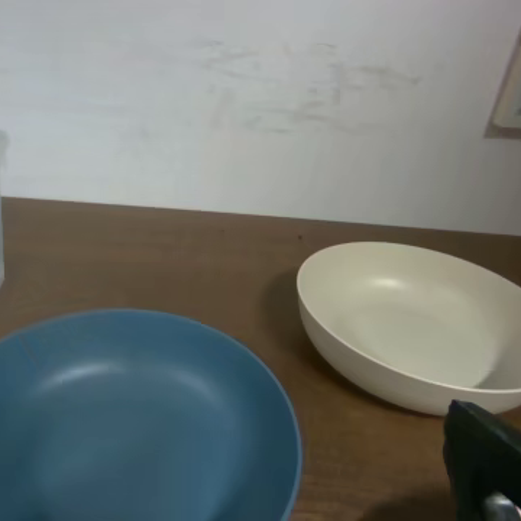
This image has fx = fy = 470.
[request] With respect to the gripper, is the white bowl near (x=437, y=335) located on the left or on the right?
[reply] right
[request] How far do the arm's fingertips sit from the blue bowl near (x=129, y=411), in millimeters? Just the number.
[reply] 242
[request] After going 200 mm forward, am I still short of the white bowl near (x=437, y=335)? True or false?
[reply] true
